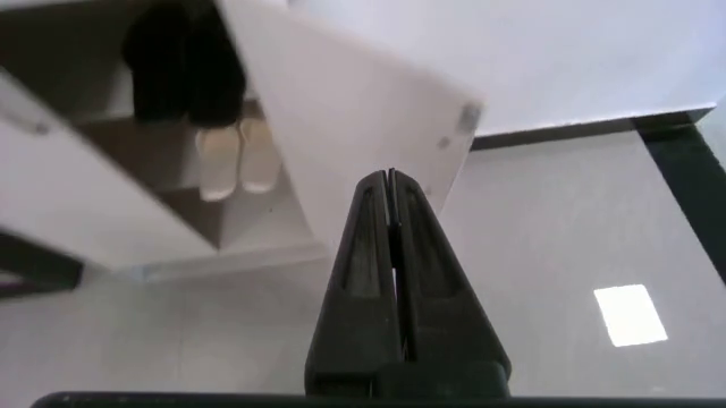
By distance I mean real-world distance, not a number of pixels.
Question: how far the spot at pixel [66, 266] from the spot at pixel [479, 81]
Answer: About 114.2 centimeters, straight-line.

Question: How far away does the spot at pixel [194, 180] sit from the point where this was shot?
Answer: Estimated at 74.7 centimeters.

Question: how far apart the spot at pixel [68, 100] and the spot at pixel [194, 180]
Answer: They're about 23.9 centimeters apart.

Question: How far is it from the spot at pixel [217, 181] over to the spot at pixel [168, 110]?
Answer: They're about 20.3 centimeters apart.

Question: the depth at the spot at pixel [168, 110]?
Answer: Estimated at 53.0 centimeters.

